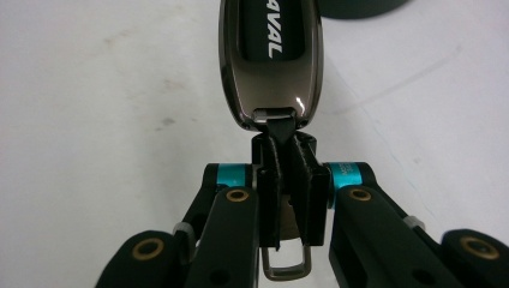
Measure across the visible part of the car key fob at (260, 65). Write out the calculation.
True size ≈ 3.6 cm
Opposite edges: (221, 65), (322, 65)
Size in the image = 322 − 221 = 101 px
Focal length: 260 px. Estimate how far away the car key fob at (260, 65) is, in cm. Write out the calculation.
Depth = focal length × true size ÷ size in the image = 260 × 3.6 ÷ 101 = 9.3 cm
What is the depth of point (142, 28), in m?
0.23
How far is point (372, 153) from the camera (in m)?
0.19
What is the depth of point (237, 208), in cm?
6.7
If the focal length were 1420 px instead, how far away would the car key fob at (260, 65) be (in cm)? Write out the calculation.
Depth = focal length × true size ÷ size in the image = 1420 × 3.6 ÷ 101 = 50.6 cm
